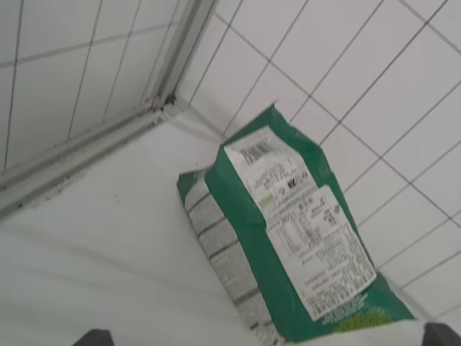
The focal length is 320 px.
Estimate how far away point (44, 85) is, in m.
0.324
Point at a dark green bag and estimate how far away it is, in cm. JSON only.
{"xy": [266, 206], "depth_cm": 31.8}
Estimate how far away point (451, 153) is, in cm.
41.9
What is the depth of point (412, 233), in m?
0.483
